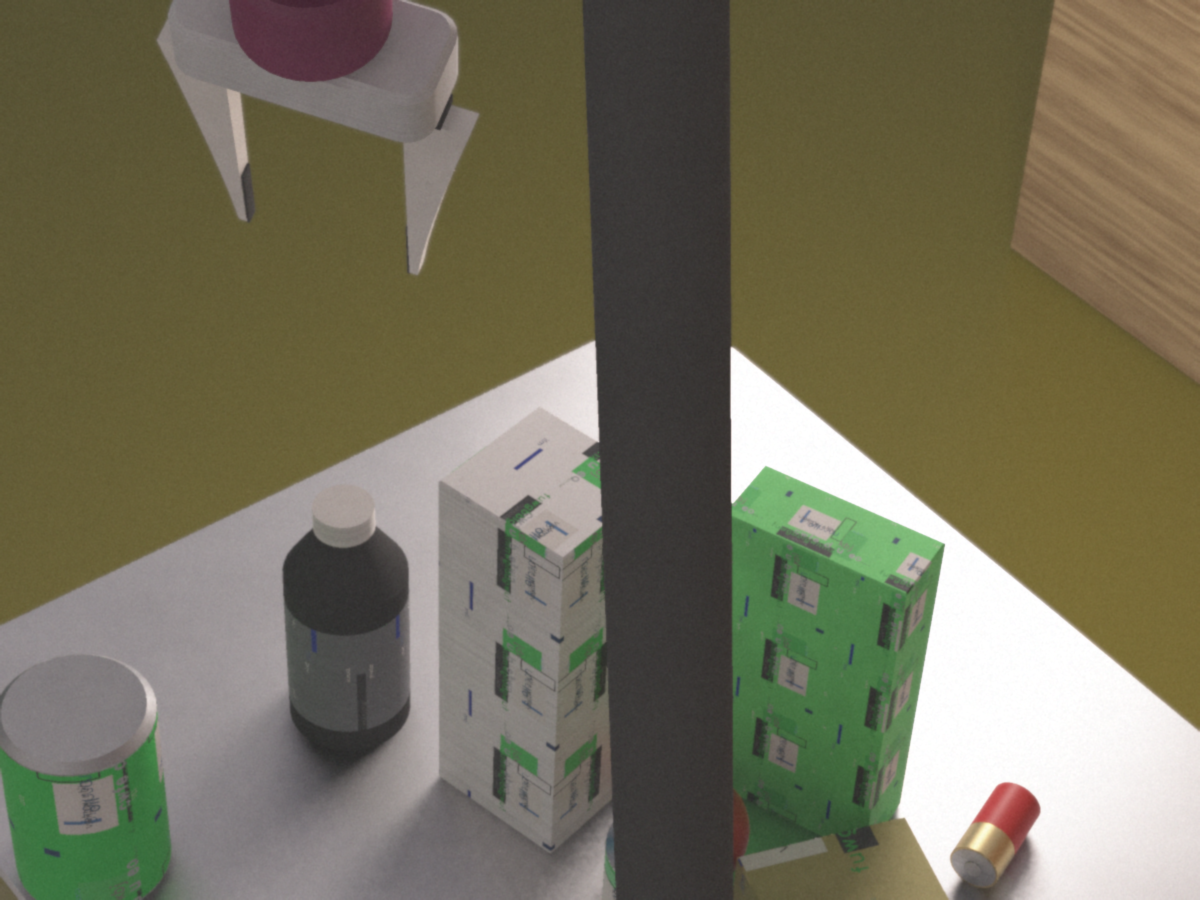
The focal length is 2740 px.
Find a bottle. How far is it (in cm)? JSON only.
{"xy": [347, 625], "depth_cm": 132.0}
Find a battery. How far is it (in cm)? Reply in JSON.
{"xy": [995, 834], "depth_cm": 132.5}
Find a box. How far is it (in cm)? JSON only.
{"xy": [826, 652], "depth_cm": 127.1}
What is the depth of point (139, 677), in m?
1.266
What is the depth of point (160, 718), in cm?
139.3
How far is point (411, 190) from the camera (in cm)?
105.6
